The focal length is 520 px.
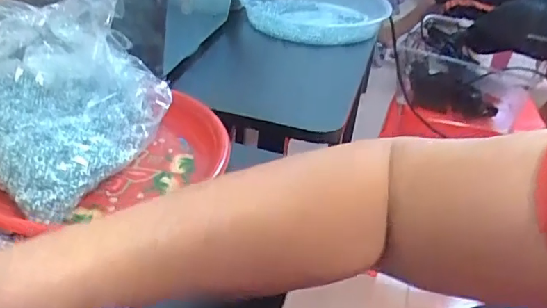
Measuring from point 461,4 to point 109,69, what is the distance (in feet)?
6.998

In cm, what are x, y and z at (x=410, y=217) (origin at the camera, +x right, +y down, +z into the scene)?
(8.1, 3.7, 32.1)

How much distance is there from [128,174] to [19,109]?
0.113 metres

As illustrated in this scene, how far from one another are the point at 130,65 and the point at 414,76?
103.9cm

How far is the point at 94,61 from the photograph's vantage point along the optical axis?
474 millimetres

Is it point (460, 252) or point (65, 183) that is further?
point (65, 183)

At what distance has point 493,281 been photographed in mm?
314

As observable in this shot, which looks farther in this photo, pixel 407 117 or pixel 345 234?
pixel 407 117

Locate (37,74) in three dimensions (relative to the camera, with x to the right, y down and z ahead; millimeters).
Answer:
(-222, -74, 468)

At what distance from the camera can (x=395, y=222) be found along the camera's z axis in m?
0.325

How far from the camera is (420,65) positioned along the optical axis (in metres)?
1.368

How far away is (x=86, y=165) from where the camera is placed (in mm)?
411

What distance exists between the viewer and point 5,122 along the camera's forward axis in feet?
1.385

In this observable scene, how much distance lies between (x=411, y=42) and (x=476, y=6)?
1.327 meters

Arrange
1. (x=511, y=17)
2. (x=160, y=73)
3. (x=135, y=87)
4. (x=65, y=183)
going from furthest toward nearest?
1. (x=511, y=17)
2. (x=160, y=73)
3. (x=135, y=87)
4. (x=65, y=183)

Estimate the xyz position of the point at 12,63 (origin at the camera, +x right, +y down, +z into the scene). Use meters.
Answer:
(-0.257, -0.089, 0.485)

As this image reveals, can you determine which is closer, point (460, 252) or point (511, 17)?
point (460, 252)

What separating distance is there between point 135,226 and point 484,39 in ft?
3.878

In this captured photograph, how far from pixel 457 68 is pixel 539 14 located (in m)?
0.216

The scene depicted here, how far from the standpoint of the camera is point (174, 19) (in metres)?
0.752

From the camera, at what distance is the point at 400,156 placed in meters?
0.312

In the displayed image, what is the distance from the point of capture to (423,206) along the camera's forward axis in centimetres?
31.5

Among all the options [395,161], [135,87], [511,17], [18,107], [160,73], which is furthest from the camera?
[511,17]
